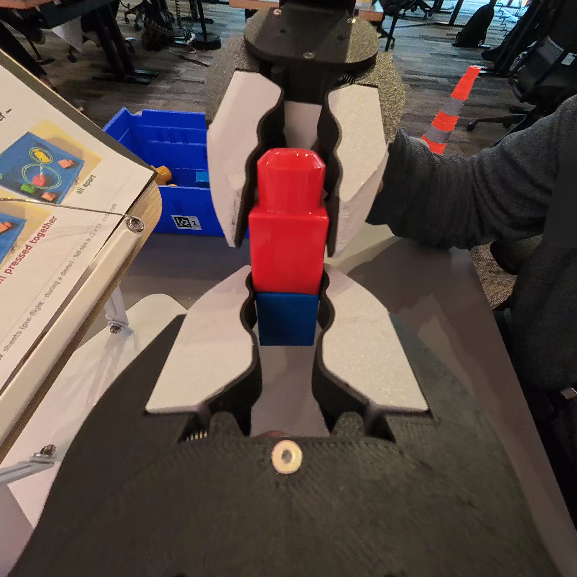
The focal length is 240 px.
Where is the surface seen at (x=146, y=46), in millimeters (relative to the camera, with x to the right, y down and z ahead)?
(-1686, -2871, 2868)

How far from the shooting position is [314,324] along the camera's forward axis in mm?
124

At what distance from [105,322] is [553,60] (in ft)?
9.533

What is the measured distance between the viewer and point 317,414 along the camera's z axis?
278 mm

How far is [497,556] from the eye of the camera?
0.038m

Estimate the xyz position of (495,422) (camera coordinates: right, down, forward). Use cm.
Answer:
(24.1, 15.6, 28.3)

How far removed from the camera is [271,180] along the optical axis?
0.089 meters

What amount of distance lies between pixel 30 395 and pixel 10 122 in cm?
17.1

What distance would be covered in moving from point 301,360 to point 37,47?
473.2cm

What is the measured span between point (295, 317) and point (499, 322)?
48.5 cm

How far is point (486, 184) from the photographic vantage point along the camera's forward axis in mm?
326

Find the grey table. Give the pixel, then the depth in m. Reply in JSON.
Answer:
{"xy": [421, 312], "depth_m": 0.356}

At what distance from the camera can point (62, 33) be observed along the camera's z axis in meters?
2.203

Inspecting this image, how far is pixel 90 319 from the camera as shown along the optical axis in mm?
158

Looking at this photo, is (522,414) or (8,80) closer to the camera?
(8,80)

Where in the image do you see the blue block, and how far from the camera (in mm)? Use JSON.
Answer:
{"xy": [286, 318], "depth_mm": 122}

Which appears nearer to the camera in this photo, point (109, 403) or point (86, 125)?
point (109, 403)

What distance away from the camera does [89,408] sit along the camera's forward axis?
261mm
